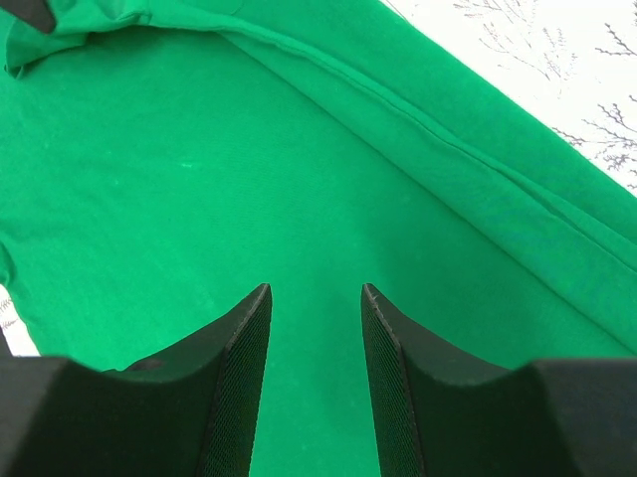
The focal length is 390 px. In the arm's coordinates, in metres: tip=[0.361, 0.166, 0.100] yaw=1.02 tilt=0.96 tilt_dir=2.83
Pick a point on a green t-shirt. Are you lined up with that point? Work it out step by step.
Green t-shirt: at (220, 148)
Where the gripper would land if it went straight down: (364, 282)
Error right in the picture ≈ -0.098 m
Error up in the picture ≈ 0.089 m
Picture right, in the arm's axes = (cos(yaw), sin(yaw)) = (cos(1.02), sin(1.02)) = (0.523, 0.852)
Picture up, in the arm's axes = (-sin(yaw), cos(yaw)) = (-0.852, 0.523)
Move = error right * picture right + error up * picture up = -0.098 * (0.523, 0.852) + 0.089 * (-0.852, 0.523) = (-0.127, -0.037) m
New position = tip + move = (0.361, 0.166) + (-0.127, -0.037) = (0.234, 0.129) m
Distance to move = sqrt((-0.127)^2 + (-0.037)^2) = 0.132 m
Lined up (within 0.02 m)? 0.132 >= 0.02, so no
